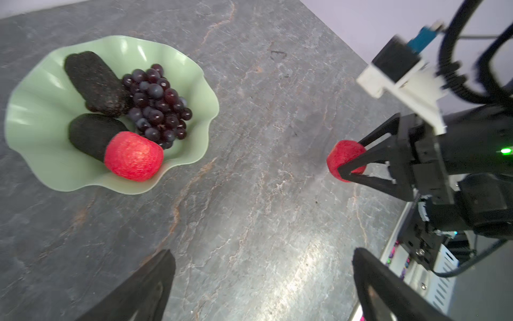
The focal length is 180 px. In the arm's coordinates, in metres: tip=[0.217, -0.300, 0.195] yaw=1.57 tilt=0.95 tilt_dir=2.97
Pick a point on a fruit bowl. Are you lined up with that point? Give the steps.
Fruit bowl: pixel (45, 104)
Going straight down, the gripper lands at: (226, 258)
Gap right in the picture ~ -0.239 m
Gap up in the picture ~ 0.161 m
Picture right, in the arm's axes = (cos(yaw), sin(yaw)) = (cos(1.57), sin(1.57)) = (0.001, 1.000)
Picture up, in the arm's axes = (-sin(yaw), cos(yaw)) = (-1.000, 0.001)
Move = gap right * picture right + gap up * picture up = -0.239 * (0.001, 1.000) + 0.161 * (-1.000, 0.001) = (-0.161, -0.239) m
Goal = tip + move = (0.217, -0.300) + (-0.161, -0.239) = (0.056, -0.539) m
Length of the move = sqrt((-0.161)**2 + (-0.239)**2) = 0.288 m
Lined up (within 0.02 m)? 0.288 >= 0.02, so no
